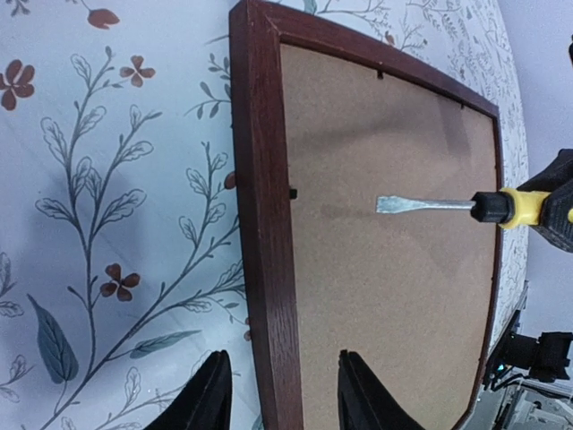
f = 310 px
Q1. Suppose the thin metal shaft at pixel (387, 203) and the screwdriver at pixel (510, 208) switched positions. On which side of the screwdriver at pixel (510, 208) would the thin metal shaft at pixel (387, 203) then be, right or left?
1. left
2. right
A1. 2

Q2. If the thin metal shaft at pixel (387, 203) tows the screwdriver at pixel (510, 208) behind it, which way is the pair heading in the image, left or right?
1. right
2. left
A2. 2

